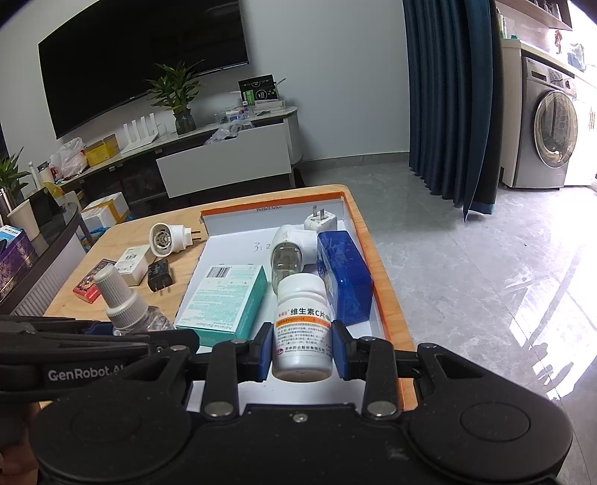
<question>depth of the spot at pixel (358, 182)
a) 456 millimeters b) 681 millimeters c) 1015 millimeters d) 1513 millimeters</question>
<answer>d) 1513 millimeters</answer>
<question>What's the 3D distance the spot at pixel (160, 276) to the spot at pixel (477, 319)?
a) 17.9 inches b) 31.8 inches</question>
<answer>b) 31.8 inches</answer>
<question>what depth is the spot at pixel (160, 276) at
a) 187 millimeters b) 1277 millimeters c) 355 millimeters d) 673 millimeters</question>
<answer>c) 355 millimeters</answer>
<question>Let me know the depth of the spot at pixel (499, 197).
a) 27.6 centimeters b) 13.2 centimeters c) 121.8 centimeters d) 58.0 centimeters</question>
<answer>c) 121.8 centimeters</answer>
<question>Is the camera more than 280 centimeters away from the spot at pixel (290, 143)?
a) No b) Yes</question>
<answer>a) No</answer>
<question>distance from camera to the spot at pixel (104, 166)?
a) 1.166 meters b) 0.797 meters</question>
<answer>a) 1.166 meters</answer>
